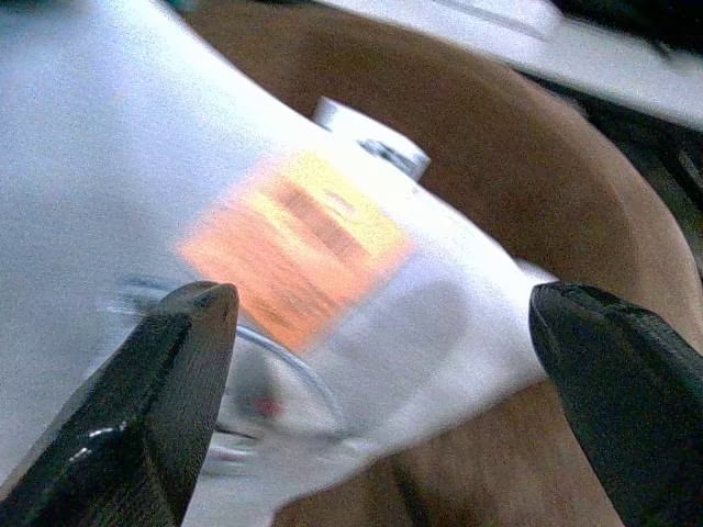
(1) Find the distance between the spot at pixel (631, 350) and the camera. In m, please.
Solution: 0.071 meters.
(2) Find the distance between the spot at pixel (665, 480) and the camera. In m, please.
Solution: 0.065 meters.
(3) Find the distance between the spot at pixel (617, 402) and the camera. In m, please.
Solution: 0.075 meters.
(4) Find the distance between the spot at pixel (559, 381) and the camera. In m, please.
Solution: 0.094 meters.
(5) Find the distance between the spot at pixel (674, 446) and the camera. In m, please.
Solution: 0.063 meters.
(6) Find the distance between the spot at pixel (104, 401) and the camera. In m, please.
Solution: 0.062 meters.
